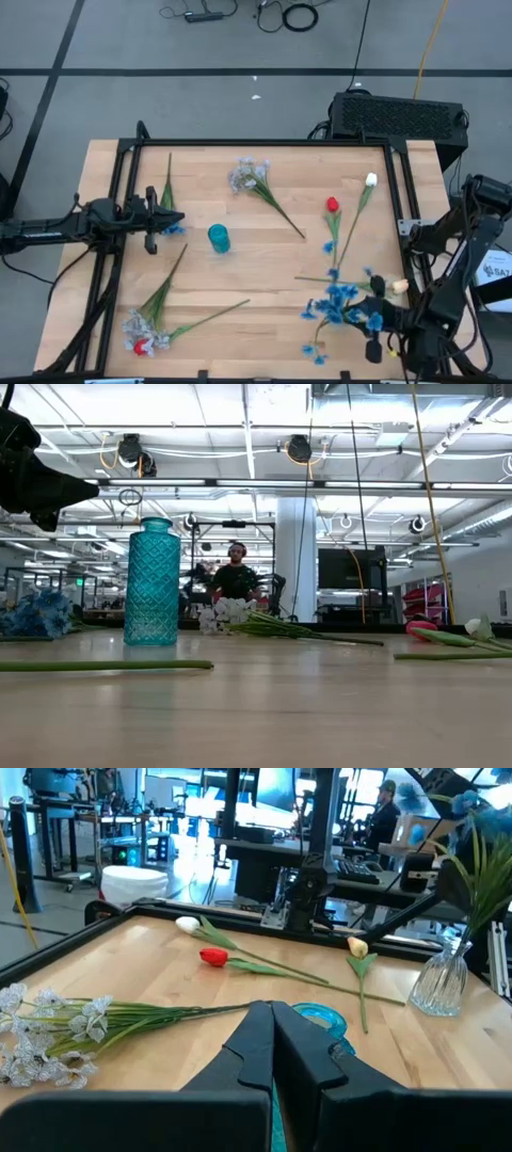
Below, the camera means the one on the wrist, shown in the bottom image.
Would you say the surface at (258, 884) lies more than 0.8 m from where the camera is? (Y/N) Y
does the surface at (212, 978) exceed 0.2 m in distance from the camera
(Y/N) Y
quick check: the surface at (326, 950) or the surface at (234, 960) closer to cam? the surface at (234, 960)
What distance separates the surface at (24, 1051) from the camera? 0.292 m
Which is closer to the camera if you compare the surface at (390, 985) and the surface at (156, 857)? the surface at (390, 985)
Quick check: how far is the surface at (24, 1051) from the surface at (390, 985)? 0.535 m
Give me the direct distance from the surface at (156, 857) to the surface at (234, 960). 4.515 m
